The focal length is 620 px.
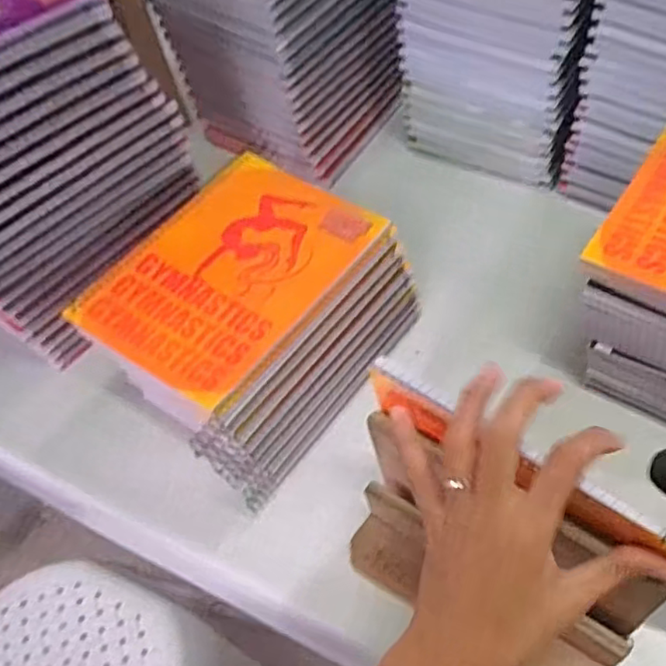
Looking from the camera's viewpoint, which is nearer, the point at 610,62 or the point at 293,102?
the point at 610,62

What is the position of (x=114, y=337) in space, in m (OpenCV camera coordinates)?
(-0.145, 0.010, 0.477)

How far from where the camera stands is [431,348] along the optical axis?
21.19 inches

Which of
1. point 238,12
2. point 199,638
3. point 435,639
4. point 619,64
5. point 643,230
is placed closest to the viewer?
point 435,639

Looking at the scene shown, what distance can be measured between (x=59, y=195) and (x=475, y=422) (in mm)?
377

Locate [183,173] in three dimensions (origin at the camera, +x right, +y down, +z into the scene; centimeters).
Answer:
(-11.6, -12.5, 59.5)

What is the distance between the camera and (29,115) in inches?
19.19

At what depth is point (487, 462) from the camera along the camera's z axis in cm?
28.4

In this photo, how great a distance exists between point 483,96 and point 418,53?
67mm

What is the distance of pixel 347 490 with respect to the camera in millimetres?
454

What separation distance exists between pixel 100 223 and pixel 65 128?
0.255 ft

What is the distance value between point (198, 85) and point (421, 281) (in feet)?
0.99

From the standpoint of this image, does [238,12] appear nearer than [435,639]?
No

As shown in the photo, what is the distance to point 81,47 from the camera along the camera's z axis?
0.48 meters

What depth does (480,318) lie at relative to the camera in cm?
55.2

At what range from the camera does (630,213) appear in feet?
1.38

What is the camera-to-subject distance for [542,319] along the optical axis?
0.54 metres

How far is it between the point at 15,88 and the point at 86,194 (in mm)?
90

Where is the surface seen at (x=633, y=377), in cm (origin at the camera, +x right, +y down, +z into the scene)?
(22.9, 3.3, 43.8)

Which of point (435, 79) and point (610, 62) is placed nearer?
point (610, 62)

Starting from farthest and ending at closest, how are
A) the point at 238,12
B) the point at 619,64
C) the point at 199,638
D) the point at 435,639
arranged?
the point at 199,638 > the point at 238,12 > the point at 619,64 > the point at 435,639

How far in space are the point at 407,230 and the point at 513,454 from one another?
376 millimetres

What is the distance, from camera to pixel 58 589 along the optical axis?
28.66 inches
